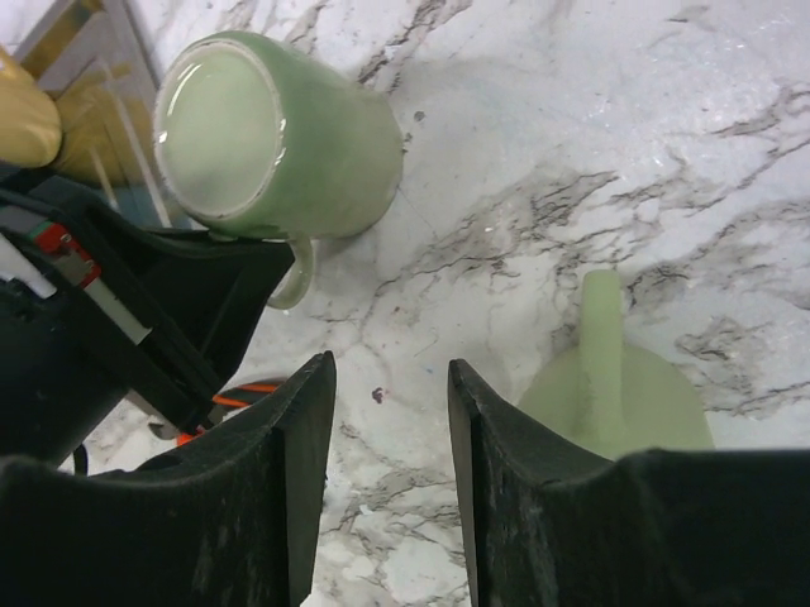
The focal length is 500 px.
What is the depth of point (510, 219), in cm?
24.3
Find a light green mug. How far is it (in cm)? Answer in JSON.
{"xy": [276, 148], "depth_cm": 18.7}
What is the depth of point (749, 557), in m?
0.030
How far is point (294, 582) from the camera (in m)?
0.103
